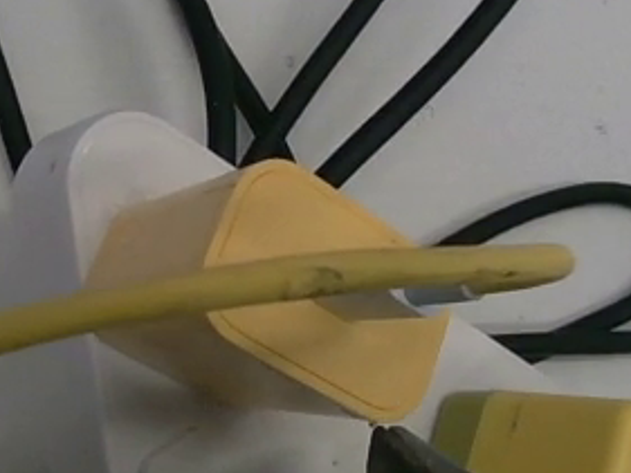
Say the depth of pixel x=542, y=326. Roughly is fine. Roughly 263 mm
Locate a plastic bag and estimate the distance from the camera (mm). Can't see any plastic bag
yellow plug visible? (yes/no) Yes
